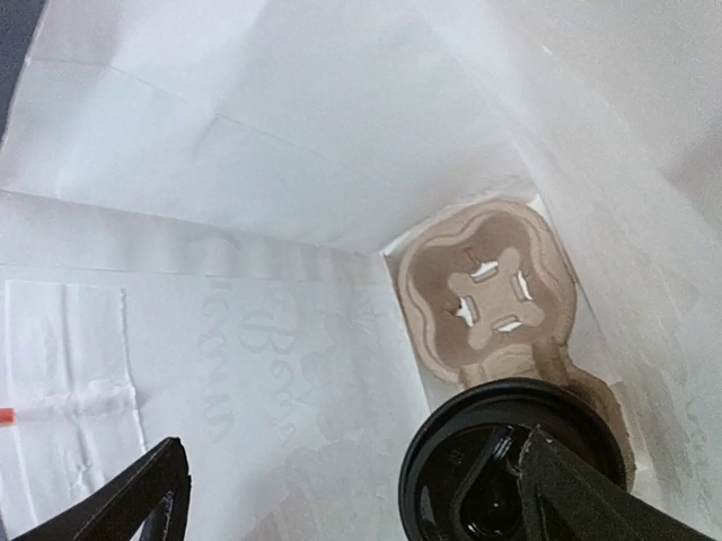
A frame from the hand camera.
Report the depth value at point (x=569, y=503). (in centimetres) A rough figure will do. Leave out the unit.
7
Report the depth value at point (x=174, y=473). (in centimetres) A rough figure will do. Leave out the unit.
8
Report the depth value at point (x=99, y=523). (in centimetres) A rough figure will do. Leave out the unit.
5
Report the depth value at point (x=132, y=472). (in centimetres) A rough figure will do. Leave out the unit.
7
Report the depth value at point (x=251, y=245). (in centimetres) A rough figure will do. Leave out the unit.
29
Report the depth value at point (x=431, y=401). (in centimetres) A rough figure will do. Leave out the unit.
30
